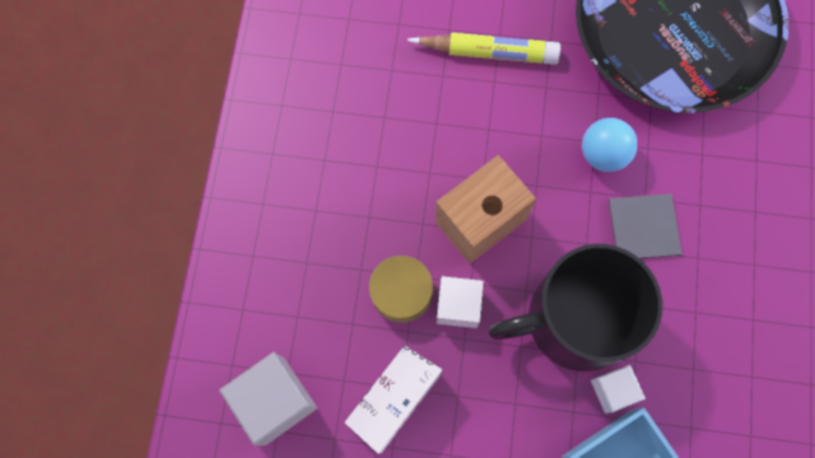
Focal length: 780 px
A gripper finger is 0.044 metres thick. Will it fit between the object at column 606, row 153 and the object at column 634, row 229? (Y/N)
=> N
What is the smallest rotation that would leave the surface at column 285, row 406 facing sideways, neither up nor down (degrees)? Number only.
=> 90
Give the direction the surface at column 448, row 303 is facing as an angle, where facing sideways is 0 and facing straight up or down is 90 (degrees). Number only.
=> 90
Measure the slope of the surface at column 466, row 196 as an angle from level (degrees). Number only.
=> 0
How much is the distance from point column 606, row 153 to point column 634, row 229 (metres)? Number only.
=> 0.068
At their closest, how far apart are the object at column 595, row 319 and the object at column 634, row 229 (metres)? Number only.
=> 0.015
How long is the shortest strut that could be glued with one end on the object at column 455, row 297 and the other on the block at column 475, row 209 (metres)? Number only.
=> 0.019
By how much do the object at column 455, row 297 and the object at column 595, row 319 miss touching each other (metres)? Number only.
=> 0.010
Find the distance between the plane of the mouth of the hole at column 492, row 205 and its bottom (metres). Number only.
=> 0.020
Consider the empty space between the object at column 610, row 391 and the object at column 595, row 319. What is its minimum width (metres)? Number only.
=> 0.005
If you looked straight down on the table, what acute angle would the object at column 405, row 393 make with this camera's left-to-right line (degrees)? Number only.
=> 52
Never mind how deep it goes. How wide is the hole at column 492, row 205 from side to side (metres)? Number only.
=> 0.016
